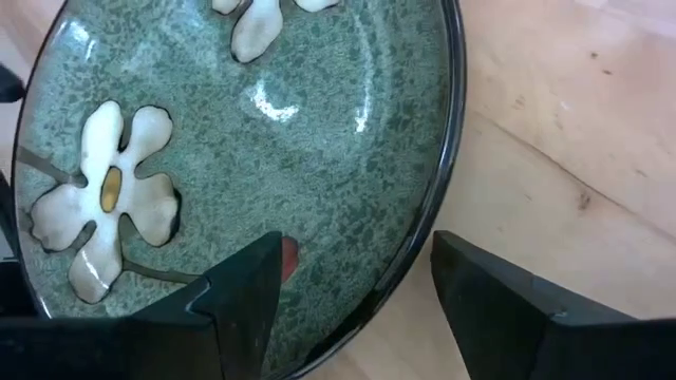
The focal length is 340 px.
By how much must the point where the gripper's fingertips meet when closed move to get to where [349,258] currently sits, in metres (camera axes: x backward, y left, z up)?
(-0.004, 0.007, -0.004)

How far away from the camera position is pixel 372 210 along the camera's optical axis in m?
0.11

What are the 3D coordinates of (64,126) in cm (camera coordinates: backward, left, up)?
(-16.9, 13.5, 3.1)

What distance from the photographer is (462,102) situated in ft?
0.34

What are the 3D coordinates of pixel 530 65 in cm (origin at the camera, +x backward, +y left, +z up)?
(-10.4, -5.9, 3.7)

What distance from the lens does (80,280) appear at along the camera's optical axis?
150mm

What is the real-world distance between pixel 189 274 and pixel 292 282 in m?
0.04

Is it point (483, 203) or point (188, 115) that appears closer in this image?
point (483, 203)

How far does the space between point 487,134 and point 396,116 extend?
0.03 meters

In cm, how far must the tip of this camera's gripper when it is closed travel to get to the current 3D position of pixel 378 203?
1.4

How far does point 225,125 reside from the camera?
0.14 metres

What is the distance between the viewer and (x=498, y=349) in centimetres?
7.3

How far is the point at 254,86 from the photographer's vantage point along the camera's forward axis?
0.450 feet

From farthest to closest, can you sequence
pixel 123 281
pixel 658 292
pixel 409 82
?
pixel 123 281, pixel 409 82, pixel 658 292

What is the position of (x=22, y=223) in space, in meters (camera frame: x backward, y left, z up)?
(-0.160, 0.148, -0.016)

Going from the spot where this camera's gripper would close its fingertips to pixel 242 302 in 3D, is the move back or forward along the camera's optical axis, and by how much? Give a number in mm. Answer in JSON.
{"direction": "back", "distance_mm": 40}

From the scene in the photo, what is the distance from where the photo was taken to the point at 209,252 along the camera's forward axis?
0.13m

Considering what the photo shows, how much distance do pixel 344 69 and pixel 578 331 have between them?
0.10 m

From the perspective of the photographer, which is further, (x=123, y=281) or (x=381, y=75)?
(x=123, y=281)

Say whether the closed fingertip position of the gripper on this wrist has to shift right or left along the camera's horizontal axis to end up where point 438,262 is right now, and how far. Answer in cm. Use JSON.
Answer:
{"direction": "right", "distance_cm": 2.0}

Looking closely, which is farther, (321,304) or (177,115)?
(177,115)

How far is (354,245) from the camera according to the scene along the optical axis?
0.11 meters

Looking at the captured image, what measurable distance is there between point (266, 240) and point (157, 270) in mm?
71

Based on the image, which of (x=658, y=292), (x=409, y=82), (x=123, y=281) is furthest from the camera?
(x=123, y=281)

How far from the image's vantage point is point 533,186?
99mm

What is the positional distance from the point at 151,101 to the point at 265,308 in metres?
0.12

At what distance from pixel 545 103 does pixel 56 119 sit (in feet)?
0.69
